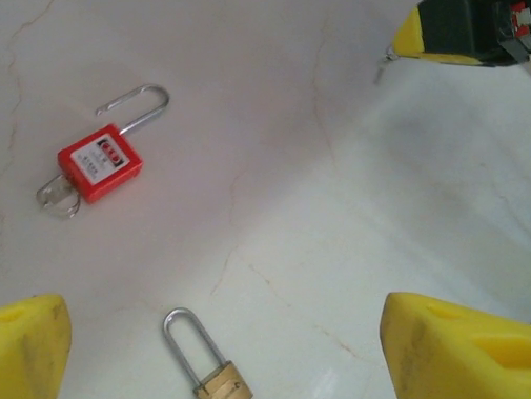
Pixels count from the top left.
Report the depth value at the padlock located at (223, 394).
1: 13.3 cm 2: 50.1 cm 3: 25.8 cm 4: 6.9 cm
3
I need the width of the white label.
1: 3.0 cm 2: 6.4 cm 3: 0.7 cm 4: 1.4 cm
1
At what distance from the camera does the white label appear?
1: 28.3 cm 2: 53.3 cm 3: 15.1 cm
1
